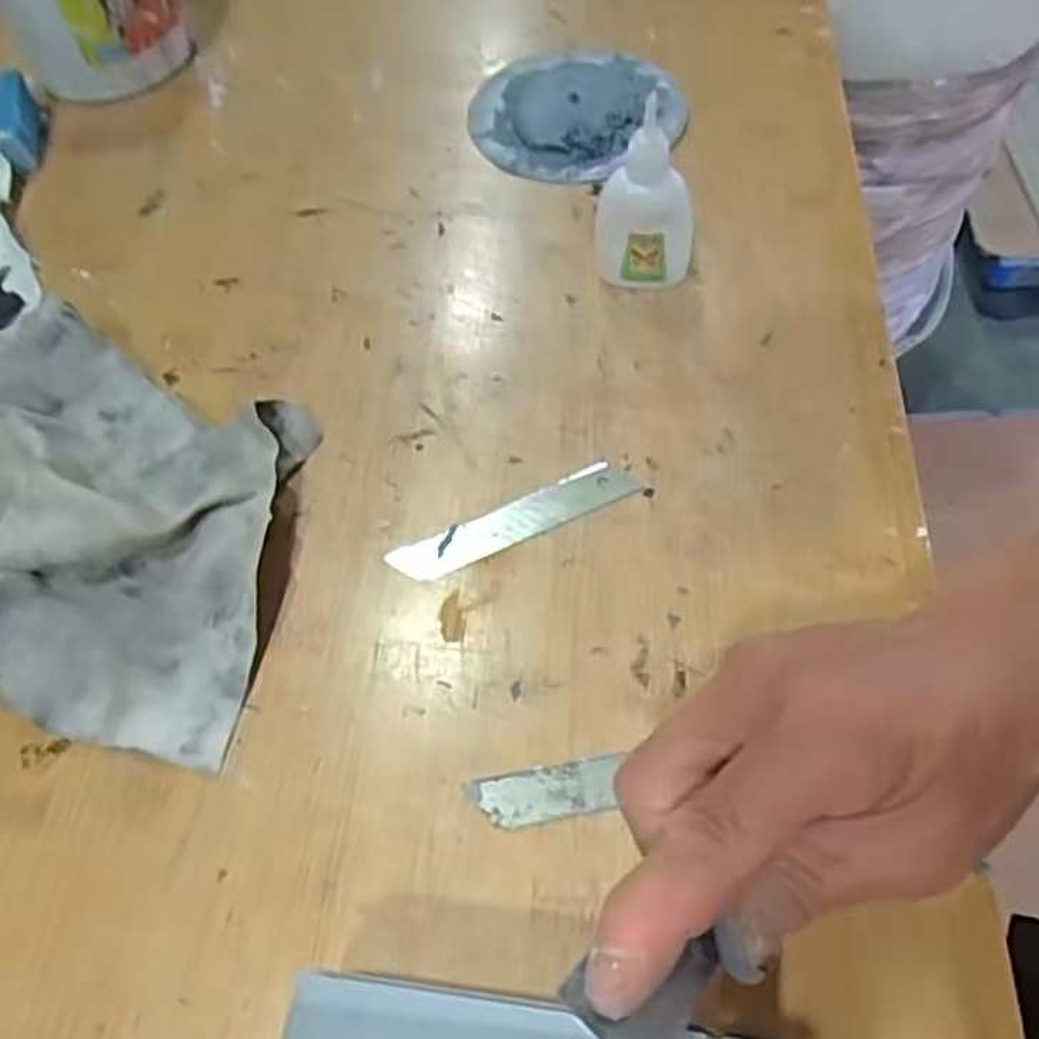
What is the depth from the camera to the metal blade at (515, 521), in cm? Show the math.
Opposite edges: (400, 571), (632, 472)
Real size across the view: about 10.0 cm
Size in the image = sqrt((632 - 400)^2 + (571 - 472)^2) = 252 px
Focal length: about 920 px
Depth = focal length * real size / size in the image = 920 * 10.0 / 252 = 36.5 cm
